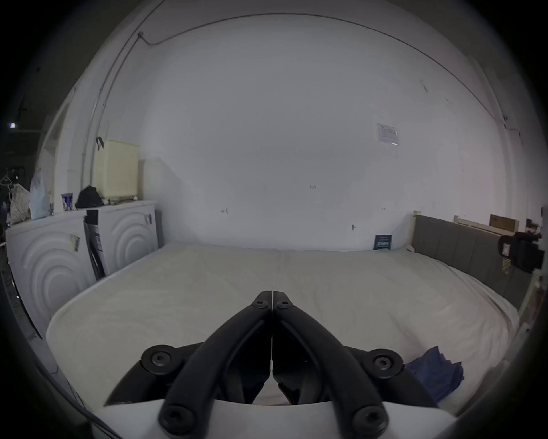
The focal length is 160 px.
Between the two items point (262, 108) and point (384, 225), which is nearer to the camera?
point (262, 108)

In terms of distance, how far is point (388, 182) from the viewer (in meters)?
1.08

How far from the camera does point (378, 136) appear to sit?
1.03 metres

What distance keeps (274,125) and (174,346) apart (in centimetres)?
132.1

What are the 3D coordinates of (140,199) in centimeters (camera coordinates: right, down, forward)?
(-128.8, -20.1, 121.7)

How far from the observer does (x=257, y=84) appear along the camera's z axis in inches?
39.84

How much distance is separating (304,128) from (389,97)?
95.5cm

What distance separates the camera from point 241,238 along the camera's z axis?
47.53 inches

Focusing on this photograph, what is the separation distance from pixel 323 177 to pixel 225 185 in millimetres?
718

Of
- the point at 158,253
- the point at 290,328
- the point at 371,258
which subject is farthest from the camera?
the point at 371,258

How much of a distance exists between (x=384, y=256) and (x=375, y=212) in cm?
35.8

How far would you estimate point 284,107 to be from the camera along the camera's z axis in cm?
104.1

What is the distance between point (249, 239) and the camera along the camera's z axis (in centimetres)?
120.5

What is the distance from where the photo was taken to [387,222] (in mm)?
1133

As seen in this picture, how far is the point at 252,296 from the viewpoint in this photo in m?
0.57

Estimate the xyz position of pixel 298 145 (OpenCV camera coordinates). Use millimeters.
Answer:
(177, -540, 1087)

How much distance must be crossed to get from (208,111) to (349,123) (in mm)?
1135

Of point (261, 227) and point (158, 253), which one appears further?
point (261, 227)

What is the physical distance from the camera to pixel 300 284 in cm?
66.8

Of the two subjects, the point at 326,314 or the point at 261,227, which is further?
the point at 261,227

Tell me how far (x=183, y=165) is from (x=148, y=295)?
1.04 metres

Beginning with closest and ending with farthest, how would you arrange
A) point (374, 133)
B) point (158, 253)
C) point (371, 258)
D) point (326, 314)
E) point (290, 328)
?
1. point (290, 328)
2. point (326, 314)
3. point (158, 253)
4. point (371, 258)
5. point (374, 133)

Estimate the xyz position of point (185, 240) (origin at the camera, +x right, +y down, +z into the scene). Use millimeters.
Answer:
(-756, 170, 1240)
